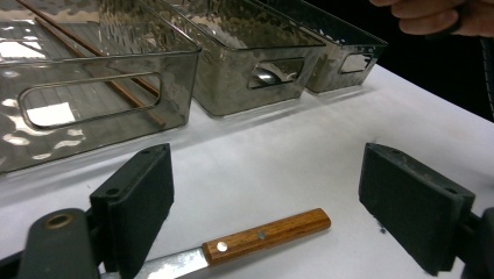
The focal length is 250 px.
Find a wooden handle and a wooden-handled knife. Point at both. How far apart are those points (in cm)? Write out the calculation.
Wooden handle: at (224, 249), depth ≈ 14.6 cm
Wooden-handled knife: at (261, 237), depth ≈ 15.8 cm
Difference across the image ≈ 2.2 cm
Depth difference = 15.8 - 14.6 = 1.2 cm
Straight-line distance = √(difference across the image² + depth difference²) = √(2.2² + 1.2²) = 2.5 cm
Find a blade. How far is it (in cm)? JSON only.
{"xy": [170, 266], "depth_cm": 13.4}
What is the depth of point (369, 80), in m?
0.482
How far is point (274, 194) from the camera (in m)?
0.206
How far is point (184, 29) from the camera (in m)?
0.253
